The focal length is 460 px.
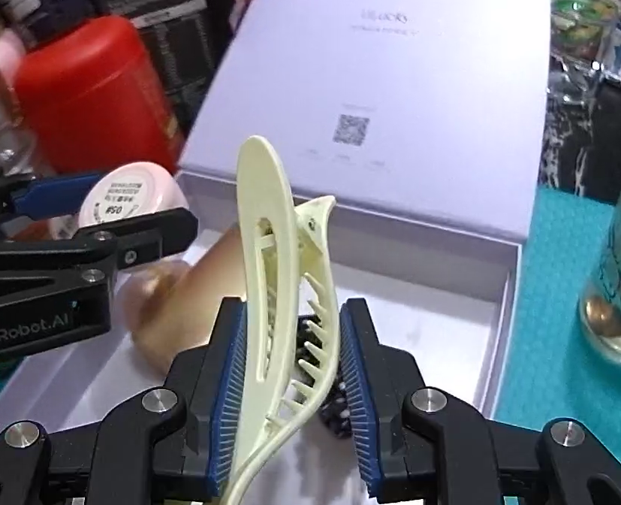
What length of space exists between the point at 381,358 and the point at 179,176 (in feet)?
0.79

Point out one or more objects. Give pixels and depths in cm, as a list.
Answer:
- pale yellow hair clip (278,277): 12.2 cm
- compact (135,195): 18.6 cm

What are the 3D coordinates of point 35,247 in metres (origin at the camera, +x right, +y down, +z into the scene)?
(-0.086, 0.001, 0.128)

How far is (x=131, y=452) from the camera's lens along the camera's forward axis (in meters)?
0.06

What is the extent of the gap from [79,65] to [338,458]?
27.1 centimetres

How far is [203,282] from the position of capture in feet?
0.84

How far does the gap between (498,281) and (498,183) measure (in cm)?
5.6

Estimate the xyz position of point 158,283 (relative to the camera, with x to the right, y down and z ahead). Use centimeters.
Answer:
(-8.6, 1.9, 25.2)

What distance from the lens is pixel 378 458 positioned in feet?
0.23

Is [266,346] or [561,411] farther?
[561,411]

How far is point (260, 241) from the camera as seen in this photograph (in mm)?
125

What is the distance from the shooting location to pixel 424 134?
0.25m

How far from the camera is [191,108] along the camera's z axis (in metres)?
0.38

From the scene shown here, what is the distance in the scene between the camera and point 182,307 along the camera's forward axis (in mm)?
246

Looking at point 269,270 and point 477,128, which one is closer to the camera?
point 269,270

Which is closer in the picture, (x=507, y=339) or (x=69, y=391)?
(x=507, y=339)

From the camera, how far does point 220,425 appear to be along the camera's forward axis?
0.254 feet

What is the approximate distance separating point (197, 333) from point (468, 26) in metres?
0.25
